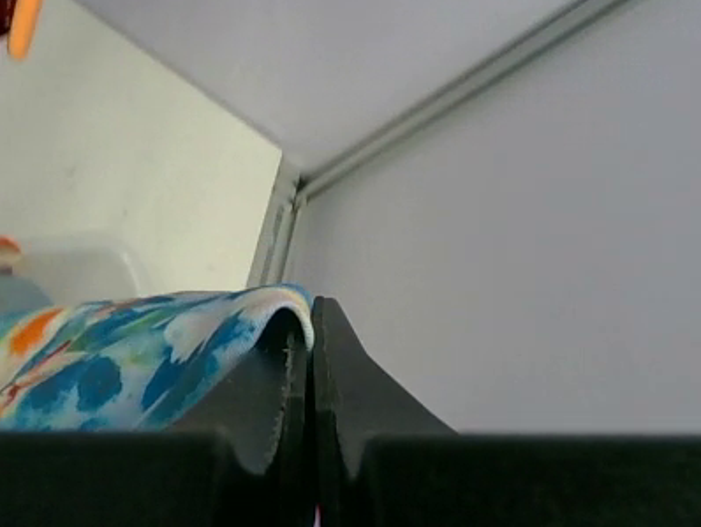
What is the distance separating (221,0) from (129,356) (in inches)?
25.86

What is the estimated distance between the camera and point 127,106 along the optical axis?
747mm

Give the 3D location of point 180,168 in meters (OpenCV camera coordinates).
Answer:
(-0.193, -0.108, 0.771)

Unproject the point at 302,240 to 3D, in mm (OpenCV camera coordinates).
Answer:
(-63, -31, 894)

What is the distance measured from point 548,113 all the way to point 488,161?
7.2cm

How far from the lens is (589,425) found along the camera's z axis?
1.540 ft

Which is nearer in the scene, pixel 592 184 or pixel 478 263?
pixel 592 184

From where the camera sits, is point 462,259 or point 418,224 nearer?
point 462,259

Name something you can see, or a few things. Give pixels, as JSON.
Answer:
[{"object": "fabric", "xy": [11, 374]}]

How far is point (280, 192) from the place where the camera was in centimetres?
89.5

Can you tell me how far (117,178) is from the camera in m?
0.706

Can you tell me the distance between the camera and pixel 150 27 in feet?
2.524

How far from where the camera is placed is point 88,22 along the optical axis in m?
0.747

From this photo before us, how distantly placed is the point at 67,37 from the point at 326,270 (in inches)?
15.29

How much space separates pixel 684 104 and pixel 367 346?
13.78 inches

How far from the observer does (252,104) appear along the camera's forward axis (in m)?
0.850

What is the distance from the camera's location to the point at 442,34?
0.723 meters

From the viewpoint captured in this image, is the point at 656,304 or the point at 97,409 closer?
the point at 97,409
